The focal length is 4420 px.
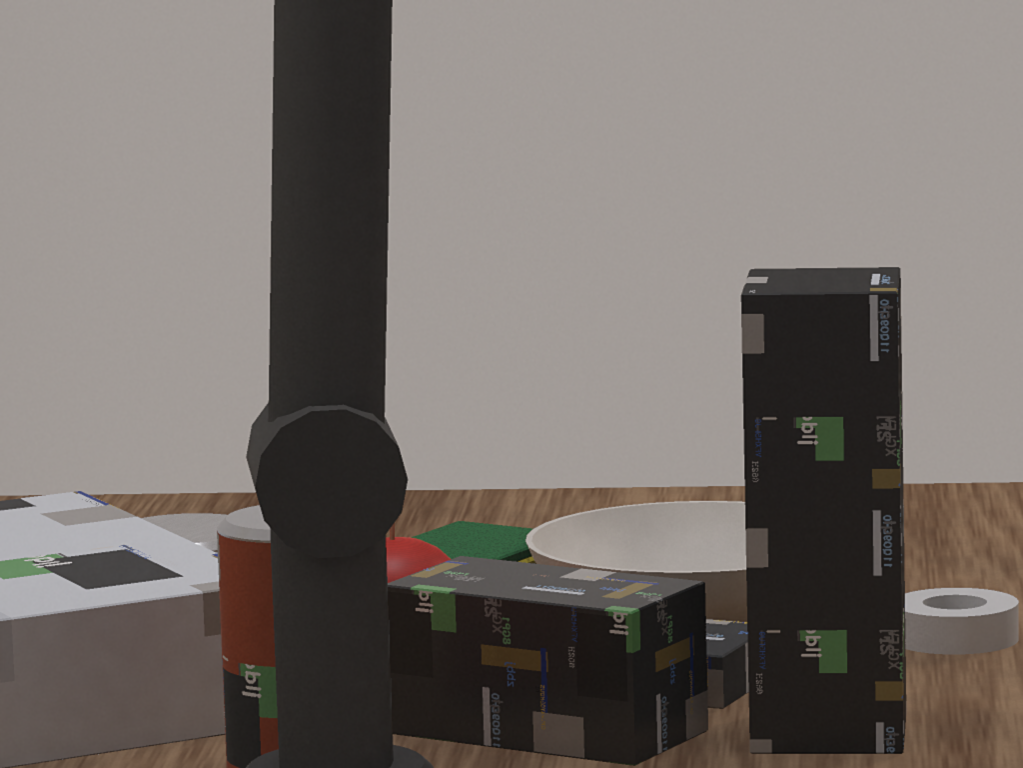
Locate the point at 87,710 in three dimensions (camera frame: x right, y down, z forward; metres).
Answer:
(-0.193, 0.149, 2.017)

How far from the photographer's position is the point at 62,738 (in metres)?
2.013

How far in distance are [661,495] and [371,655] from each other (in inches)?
29.13

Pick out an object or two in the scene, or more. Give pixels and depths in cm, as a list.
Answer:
- box (824, 510): 196.7 cm

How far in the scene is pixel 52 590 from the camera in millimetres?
2046

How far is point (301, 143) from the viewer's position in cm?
179.4

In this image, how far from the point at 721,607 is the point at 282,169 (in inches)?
18.48

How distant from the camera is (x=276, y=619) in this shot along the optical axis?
6.046 ft

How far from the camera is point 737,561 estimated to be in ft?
7.573

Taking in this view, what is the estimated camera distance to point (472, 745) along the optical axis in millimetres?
2020

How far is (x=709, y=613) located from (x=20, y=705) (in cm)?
37.0

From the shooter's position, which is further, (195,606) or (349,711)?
(195,606)

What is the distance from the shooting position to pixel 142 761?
79.08 inches

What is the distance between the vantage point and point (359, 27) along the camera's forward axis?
178.6cm

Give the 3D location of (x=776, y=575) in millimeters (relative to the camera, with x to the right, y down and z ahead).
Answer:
(118, 85, 1974)

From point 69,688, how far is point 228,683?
4.19 inches

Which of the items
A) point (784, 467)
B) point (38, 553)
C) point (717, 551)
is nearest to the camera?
point (784, 467)

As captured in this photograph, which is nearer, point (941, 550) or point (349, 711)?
point (349, 711)
